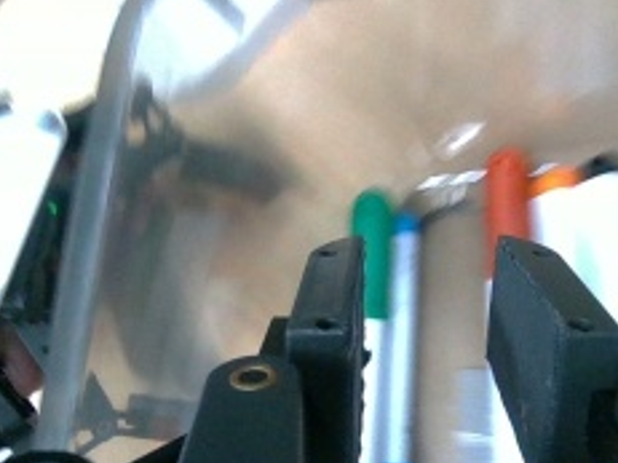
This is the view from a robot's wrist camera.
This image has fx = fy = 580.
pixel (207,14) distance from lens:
148 mm.
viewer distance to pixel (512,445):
178 mm.
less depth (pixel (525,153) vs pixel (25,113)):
Pixel (25,113).
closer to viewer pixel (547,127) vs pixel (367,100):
Pixel (547,127).
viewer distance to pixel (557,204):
187 mm.
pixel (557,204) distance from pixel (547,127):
41 mm.
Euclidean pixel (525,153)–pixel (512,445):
106 mm.
